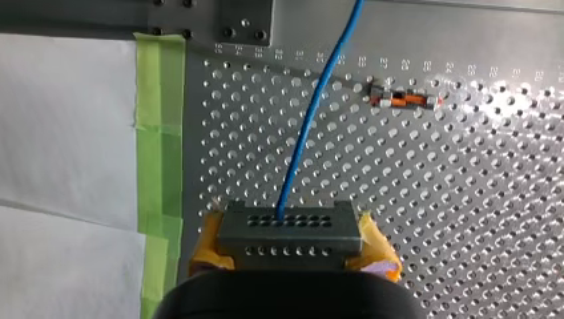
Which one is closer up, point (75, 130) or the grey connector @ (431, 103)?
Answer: grey connector @ (431, 103)
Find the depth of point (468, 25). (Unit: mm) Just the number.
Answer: 363
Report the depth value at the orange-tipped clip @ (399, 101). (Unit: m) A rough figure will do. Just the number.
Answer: 0.23
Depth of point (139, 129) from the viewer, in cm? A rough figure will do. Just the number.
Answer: 43
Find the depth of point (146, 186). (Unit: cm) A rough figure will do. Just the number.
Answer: 44
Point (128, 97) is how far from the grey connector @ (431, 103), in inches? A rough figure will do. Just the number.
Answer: 12
